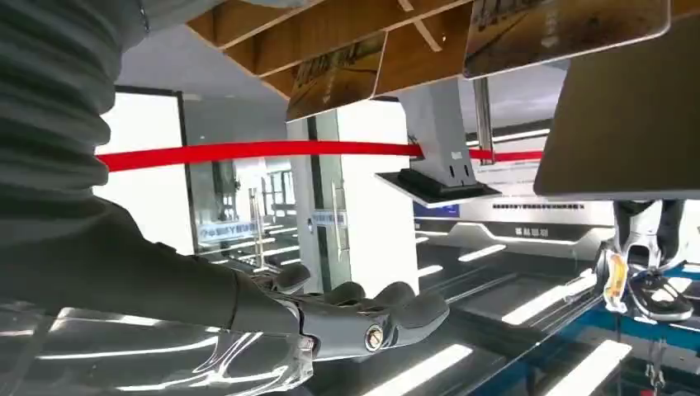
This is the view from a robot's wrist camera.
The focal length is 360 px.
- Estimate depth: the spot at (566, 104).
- approximately 0.16 m
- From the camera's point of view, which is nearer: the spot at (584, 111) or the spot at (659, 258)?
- the spot at (584, 111)
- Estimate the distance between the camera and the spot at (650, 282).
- approximately 1.70 m
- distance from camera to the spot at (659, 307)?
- approximately 1.69 m
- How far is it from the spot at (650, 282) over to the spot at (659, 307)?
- approximately 0.12 m
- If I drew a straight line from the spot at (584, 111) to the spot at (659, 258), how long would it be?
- approximately 1.81 m
